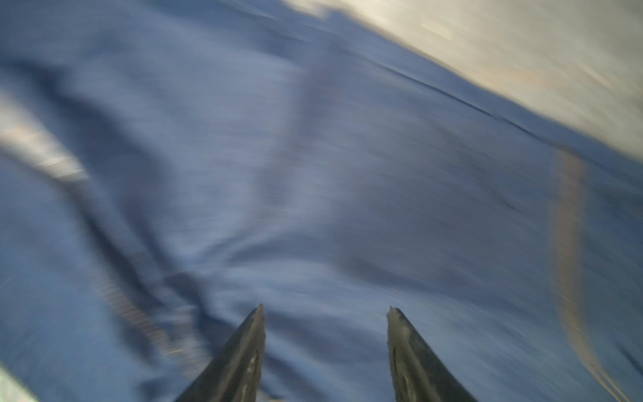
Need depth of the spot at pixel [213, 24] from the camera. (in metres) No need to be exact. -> approx. 0.14 metres
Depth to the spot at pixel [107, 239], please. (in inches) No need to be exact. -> approx. 7 inches
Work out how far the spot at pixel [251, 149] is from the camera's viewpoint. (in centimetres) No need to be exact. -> approx. 15 centimetres
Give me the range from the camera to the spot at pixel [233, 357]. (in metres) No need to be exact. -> approx. 0.06 metres
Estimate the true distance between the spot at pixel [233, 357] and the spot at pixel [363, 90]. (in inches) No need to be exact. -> approx. 5 inches
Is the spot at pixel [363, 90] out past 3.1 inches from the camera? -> yes
